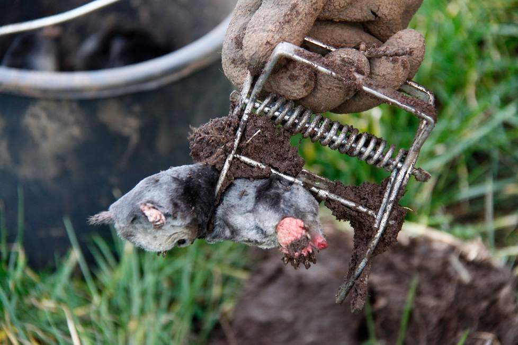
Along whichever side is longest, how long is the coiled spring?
9 cm
